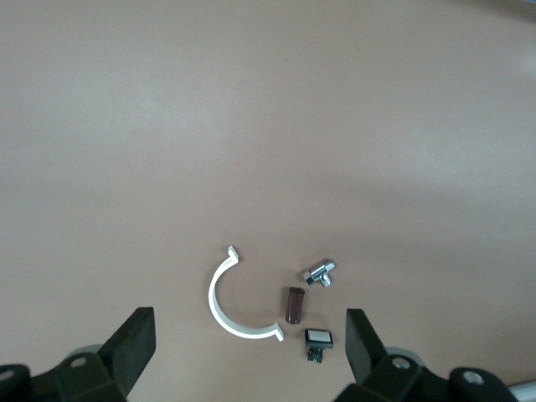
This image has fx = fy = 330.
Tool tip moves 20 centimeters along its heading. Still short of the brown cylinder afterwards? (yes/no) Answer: yes
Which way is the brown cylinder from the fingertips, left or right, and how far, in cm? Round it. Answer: 6 centimeters to the right
